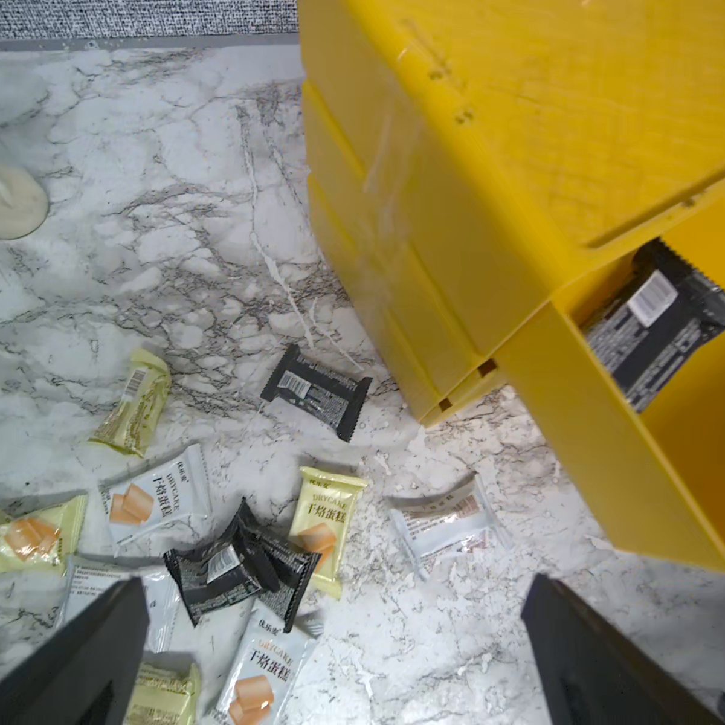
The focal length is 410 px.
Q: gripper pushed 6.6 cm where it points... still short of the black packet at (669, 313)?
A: yes
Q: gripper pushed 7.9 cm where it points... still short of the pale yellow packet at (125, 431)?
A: yes
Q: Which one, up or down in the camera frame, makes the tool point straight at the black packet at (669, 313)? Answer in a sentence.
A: To be aimed dead at the black packet at (669, 313), I should move in my camera view up.
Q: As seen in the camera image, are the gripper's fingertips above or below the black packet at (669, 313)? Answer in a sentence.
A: The gripper's fingertips appear below the black packet at (669, 313) in the camera image.
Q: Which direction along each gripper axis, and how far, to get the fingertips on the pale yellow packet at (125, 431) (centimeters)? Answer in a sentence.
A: The fingertips will meet the pale yellow packet at (125, 431) after a gripper-frame move of 15.7 cm to the left, 9.3 cm down and 19.6 cm forward.
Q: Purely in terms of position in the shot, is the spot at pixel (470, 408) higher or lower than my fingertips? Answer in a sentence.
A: The spot at pixel (470, 408) is higher in the shot.
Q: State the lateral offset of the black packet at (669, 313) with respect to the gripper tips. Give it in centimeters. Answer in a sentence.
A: The arm's lateral step to align the jaws with the black packet at (669, 313) is 15.8 cm to the right.
